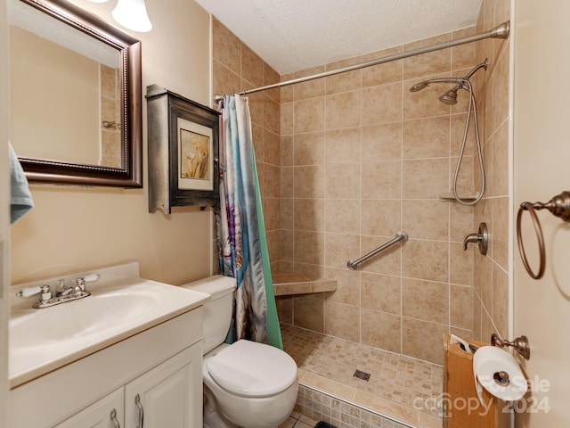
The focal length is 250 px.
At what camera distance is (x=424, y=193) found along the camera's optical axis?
1.84 metres

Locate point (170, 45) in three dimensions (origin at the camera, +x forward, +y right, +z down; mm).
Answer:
(1376, -621, -912)

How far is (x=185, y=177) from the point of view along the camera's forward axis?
138 centimetres

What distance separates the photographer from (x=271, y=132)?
226 centimetres

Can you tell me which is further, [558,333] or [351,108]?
[351,108]

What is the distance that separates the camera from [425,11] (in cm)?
157

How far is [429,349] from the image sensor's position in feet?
6.04

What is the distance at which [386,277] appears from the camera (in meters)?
1.98

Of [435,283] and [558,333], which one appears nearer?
[558,333]

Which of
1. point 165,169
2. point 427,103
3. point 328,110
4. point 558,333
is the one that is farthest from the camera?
point 328,110

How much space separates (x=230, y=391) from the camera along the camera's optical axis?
3.69ft

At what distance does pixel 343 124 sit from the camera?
212 centimetres

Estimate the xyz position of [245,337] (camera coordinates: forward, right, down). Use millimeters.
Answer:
(1602, -250, 780)

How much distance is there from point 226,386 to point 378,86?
2181 mm

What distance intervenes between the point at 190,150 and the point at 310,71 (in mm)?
1472

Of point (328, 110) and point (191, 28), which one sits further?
point (328, 110)

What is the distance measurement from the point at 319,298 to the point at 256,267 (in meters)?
0.92

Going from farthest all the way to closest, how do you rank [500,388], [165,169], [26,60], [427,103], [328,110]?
[328,110], [427,103], [165,169], [26,60], [500,388]

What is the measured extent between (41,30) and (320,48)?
167 centimetres

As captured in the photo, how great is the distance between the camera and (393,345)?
1.96m

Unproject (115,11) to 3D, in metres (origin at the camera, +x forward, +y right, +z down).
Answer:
(1.08, -0.72, -0.86)

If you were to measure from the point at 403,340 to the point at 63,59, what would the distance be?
253cm

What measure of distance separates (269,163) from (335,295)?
1.28 meters
